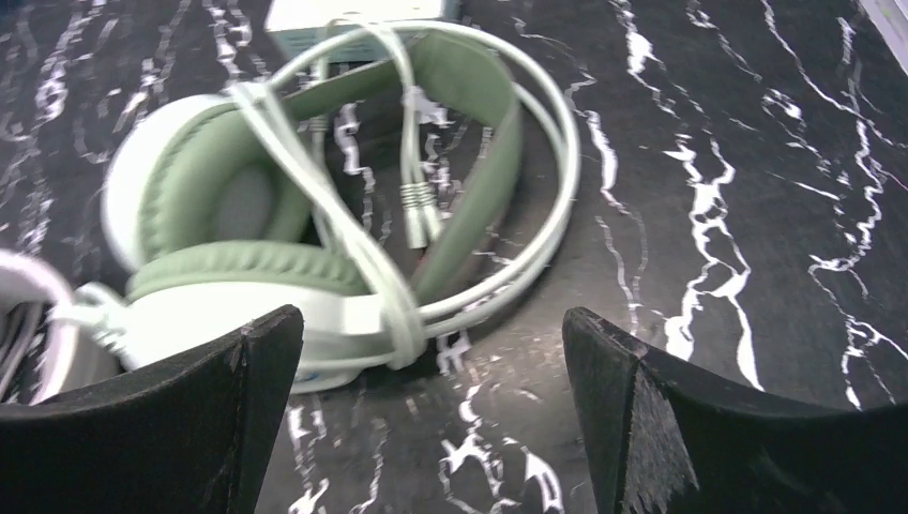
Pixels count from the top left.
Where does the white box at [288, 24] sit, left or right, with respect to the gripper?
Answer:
left
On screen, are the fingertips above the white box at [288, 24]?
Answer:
No.
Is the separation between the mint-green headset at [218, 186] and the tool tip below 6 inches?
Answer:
Yes.
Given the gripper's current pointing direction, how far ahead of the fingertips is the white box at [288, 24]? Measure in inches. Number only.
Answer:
8.5
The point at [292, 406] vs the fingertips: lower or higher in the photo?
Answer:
Lower.
